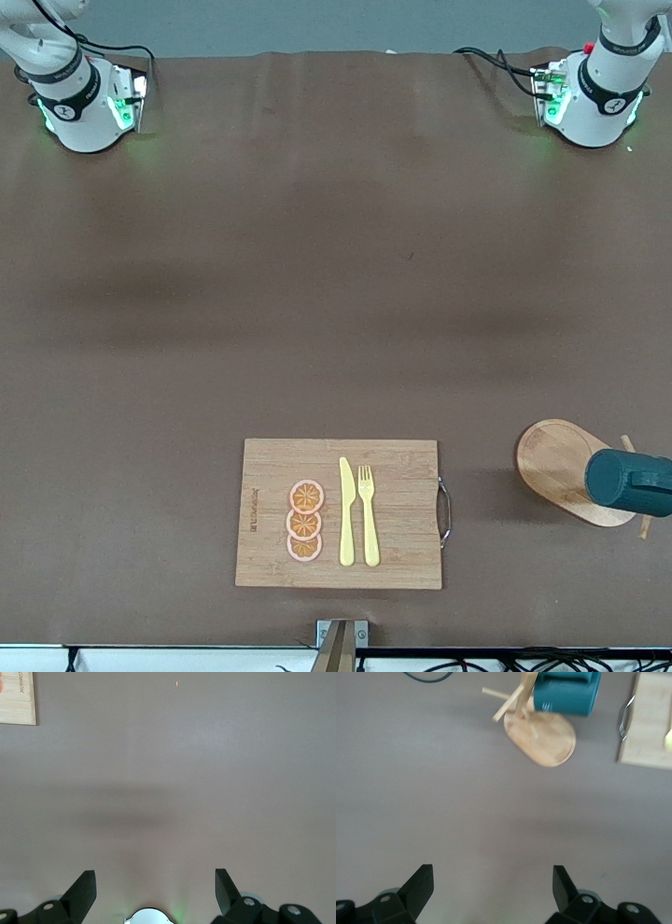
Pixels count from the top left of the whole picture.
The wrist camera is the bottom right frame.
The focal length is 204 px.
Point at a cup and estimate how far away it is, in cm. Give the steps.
Position in the image: (564, 696)
Edges: (533, 694), (597, 694)
Apparent size = 597 - 533 = 64 px
Real size ≈ 10.2 cm
Distance = focal length * real size / apparent size = 204 * 10.2 / 64 = 32.5 cm
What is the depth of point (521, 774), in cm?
59.6
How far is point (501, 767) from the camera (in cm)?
59.2
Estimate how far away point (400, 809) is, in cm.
61.0
